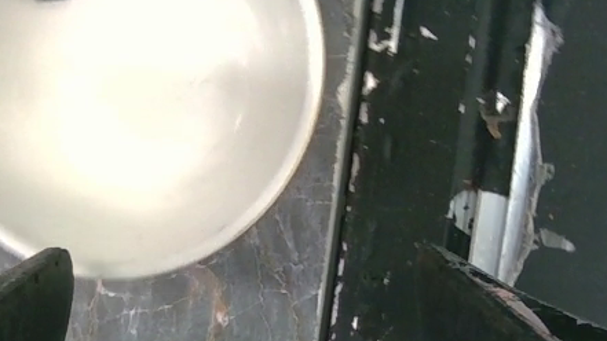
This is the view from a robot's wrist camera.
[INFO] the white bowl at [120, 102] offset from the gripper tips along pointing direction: 7 centimeters
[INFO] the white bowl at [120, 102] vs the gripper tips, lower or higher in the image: higher
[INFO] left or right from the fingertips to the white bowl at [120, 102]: left
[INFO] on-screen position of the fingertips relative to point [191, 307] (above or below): above
